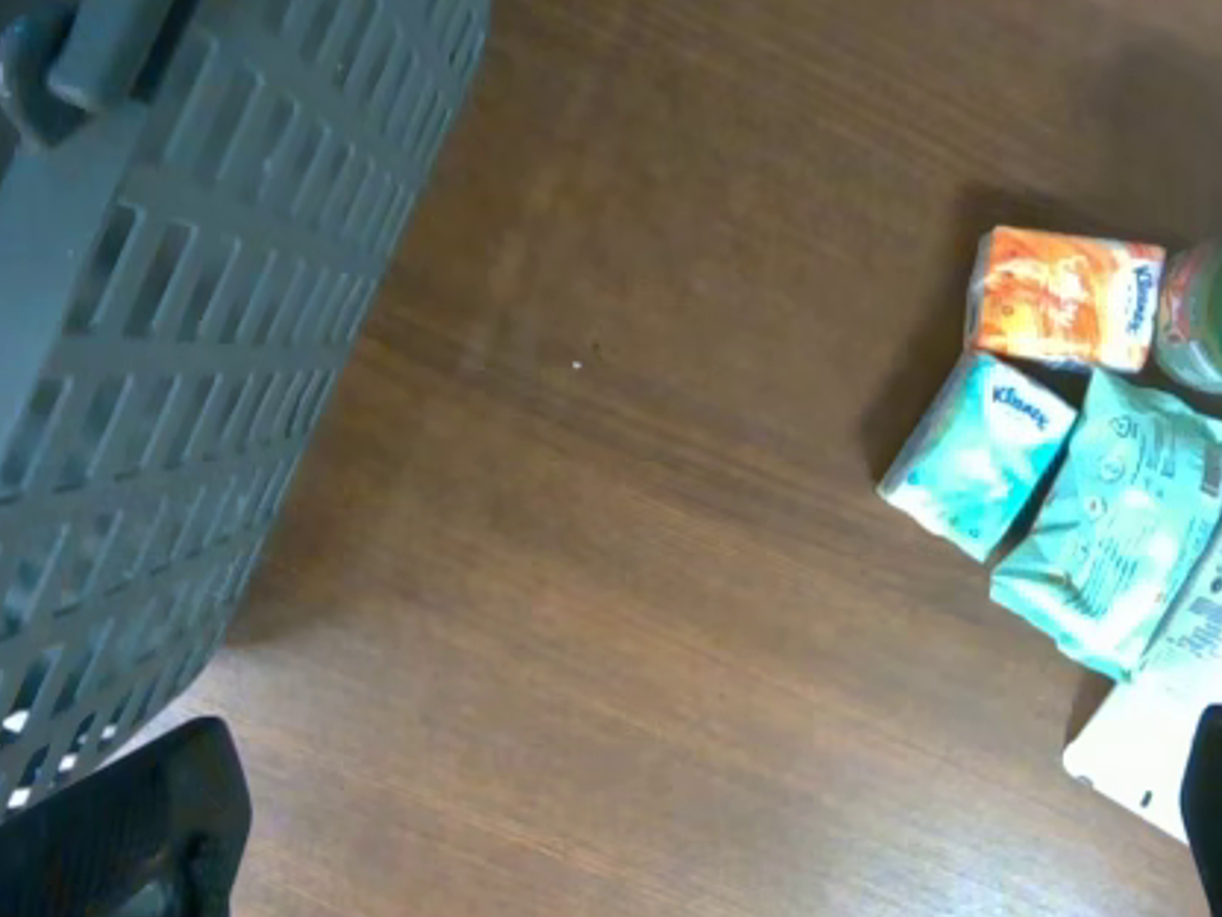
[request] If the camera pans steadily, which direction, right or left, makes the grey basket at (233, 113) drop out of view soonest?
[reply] right
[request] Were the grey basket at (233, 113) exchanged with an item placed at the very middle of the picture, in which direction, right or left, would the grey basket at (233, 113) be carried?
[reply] right
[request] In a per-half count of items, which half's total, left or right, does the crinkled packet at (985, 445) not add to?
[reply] left
